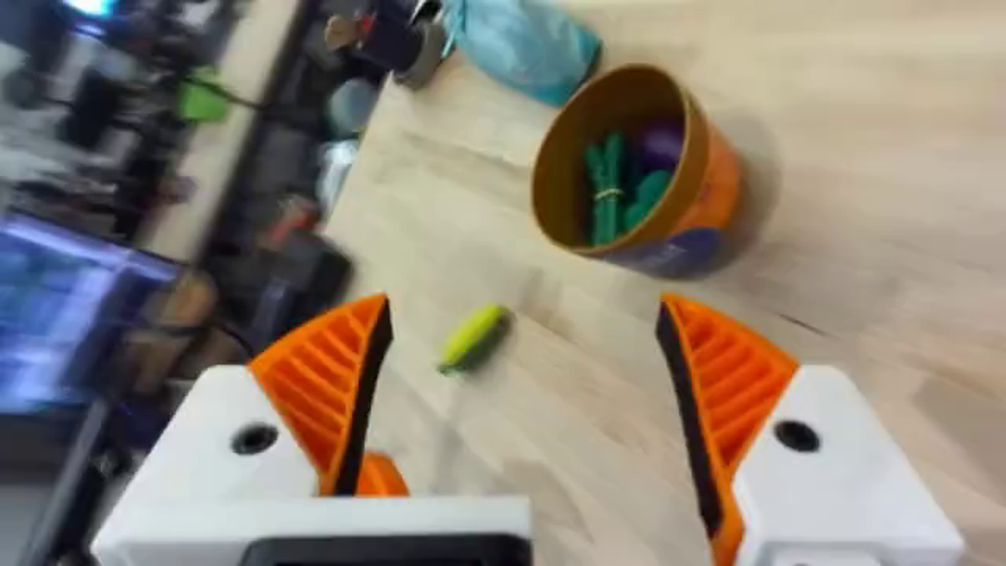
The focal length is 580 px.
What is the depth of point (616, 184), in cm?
43.2
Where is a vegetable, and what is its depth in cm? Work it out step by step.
Pixel: (470, 334)
Opposite edges: (448, 374), (503, 306)
Size in pixels = sqrt((503 - 448)^2 + (374 - 306)^2) = 87 px
Real size ≈ 9.3 cm
Distance = focal length * real size / size in pixels = 580 * 9.3 / 87 = 62.0 cm
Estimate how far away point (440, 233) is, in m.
0.72
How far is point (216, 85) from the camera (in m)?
2.89
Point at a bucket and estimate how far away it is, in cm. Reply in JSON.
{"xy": [638, 165], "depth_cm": 44.8}
